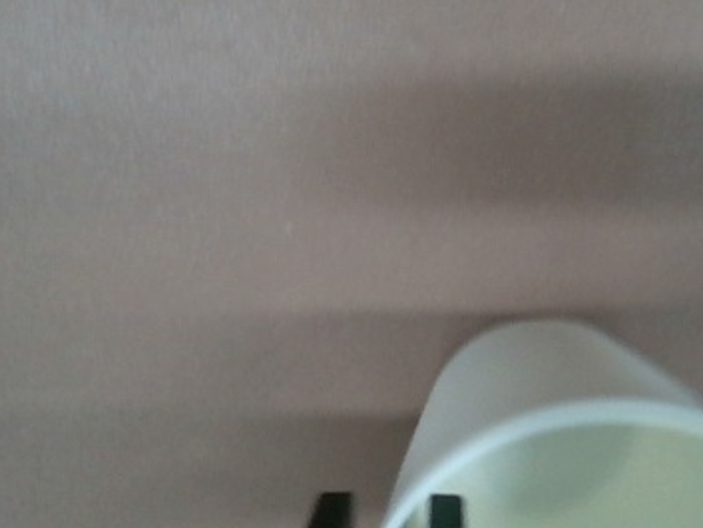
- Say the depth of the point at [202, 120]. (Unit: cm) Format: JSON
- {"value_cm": 18.5}
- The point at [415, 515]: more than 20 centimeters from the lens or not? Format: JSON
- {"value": false}
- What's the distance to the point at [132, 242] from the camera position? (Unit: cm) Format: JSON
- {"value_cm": 19.3}
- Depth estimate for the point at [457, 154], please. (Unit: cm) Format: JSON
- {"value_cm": 18.2}
